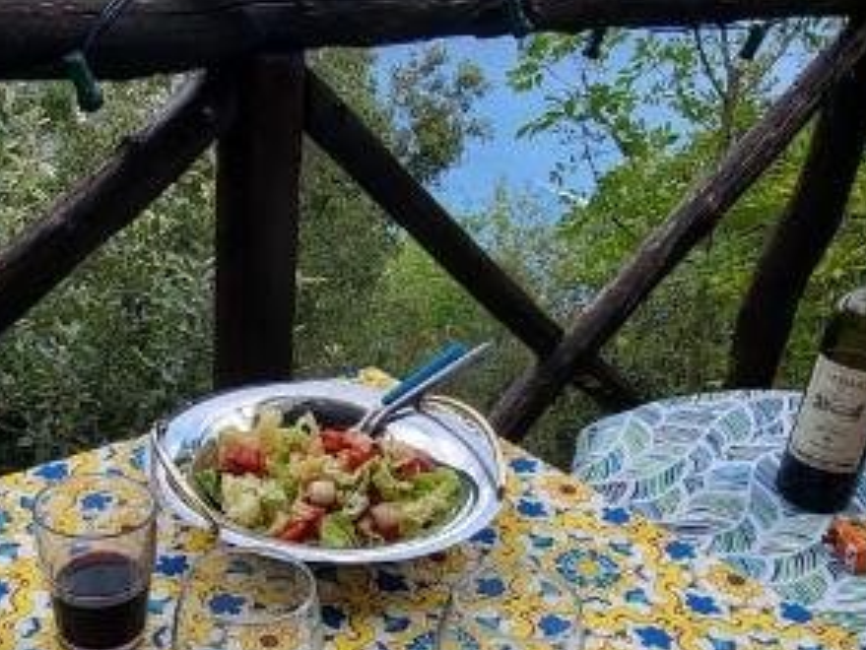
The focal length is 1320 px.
Operator: Guess the length of the glass bowl of salad. Give it in cm.
Robot: 21.9
Operator: If you stretched a string from the wine bottle at x=855, y=373 straight to the glass bowl of salad at x=329, y=471, how long would it be? Give it in cm.
Robot: 40.9
